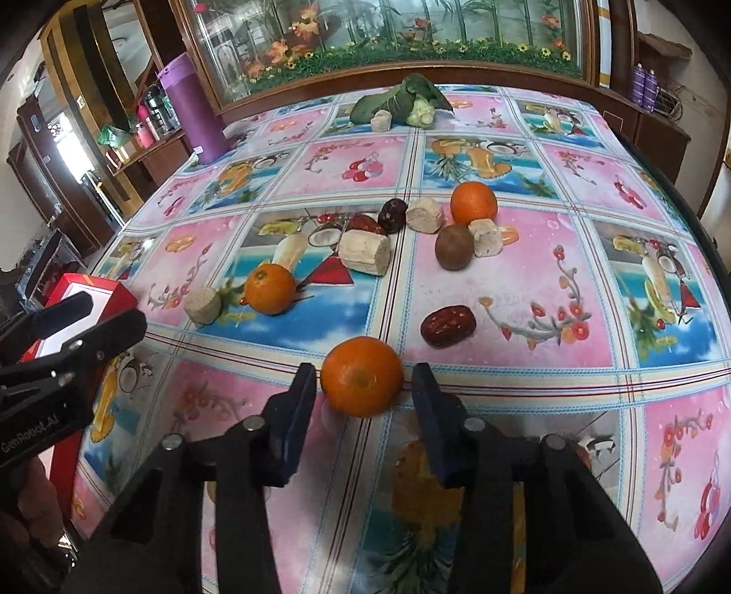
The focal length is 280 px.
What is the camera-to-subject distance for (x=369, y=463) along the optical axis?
0.11 meters

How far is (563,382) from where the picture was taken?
0.11 meters

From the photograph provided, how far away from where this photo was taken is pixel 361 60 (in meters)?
0.87

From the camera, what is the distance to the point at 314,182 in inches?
10.04

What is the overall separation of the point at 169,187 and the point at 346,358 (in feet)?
1.60

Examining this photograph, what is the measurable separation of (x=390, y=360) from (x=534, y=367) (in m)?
0.07

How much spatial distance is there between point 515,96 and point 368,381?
0.48m

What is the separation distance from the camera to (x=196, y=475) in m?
0.06

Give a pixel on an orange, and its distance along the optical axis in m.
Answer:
[361,378], 0.105 m

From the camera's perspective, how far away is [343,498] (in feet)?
0.33

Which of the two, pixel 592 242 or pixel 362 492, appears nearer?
pixel 362 492

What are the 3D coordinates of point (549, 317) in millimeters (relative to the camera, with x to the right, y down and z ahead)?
(104, 9, 131)

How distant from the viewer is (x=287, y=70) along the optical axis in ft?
3.00

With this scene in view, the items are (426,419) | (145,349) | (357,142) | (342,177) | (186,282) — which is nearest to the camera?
(426,419)

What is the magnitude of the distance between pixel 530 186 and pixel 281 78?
4.248 feet

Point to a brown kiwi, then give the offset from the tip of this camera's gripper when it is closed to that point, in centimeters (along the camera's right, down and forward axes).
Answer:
(453, 246), offset (5.0, -6.7, 1.9)

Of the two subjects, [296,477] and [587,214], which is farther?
[587,214]

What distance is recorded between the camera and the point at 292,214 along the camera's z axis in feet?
0.75

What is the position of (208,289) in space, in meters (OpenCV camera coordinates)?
(-0.108, -0.008, 0.177)
